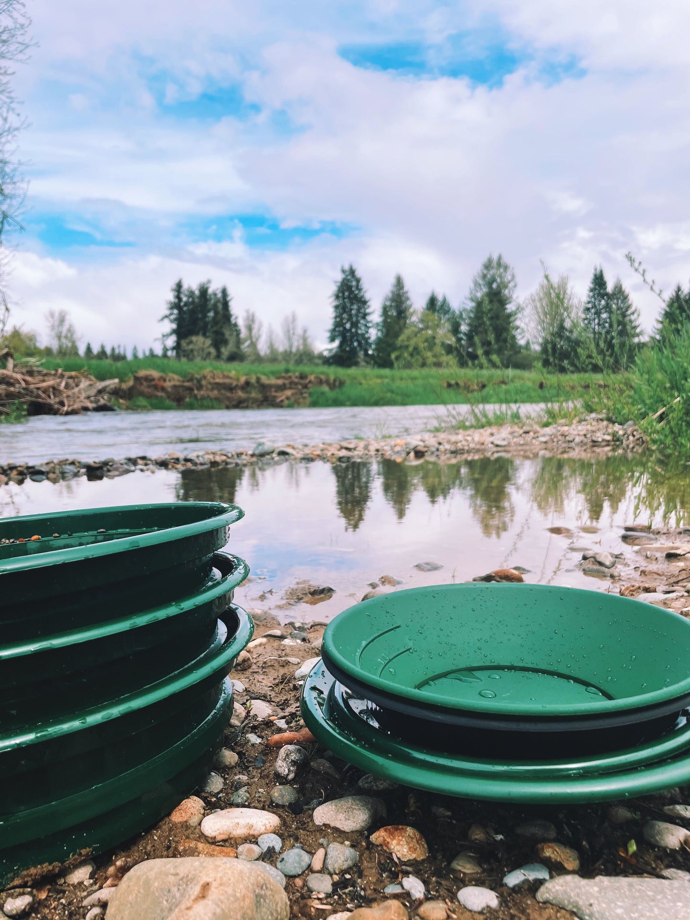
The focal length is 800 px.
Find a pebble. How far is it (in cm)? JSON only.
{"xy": [239, 823], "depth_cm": 53.7}
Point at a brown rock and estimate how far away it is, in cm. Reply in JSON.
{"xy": [203, 849], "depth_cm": 52.0}
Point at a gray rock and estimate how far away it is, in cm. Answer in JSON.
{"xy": [350, 812], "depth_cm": 54.1}
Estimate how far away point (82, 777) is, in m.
0.497
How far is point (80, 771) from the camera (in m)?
0.496
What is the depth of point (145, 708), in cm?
51.4
